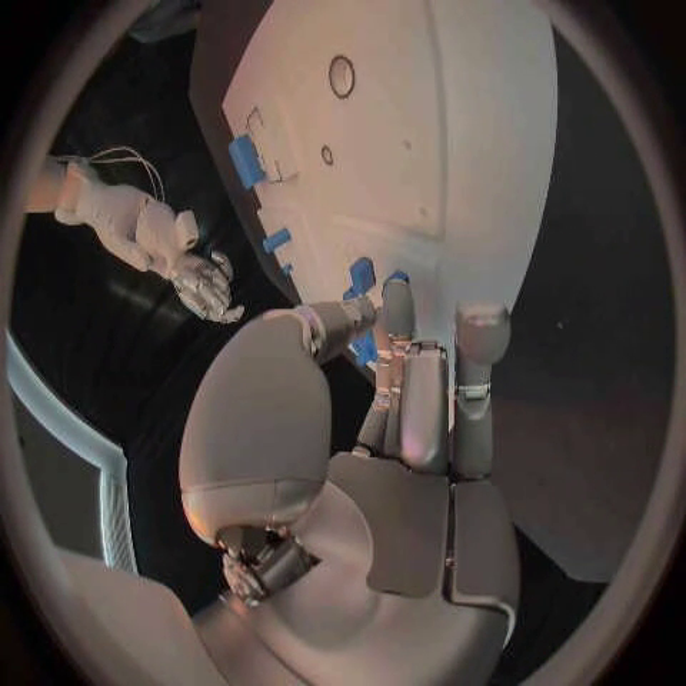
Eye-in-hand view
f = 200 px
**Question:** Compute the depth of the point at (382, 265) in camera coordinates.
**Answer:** 15.3 cm

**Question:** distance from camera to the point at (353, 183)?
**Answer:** 12.1 cm

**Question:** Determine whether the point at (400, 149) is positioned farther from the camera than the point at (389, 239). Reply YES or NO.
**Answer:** NO

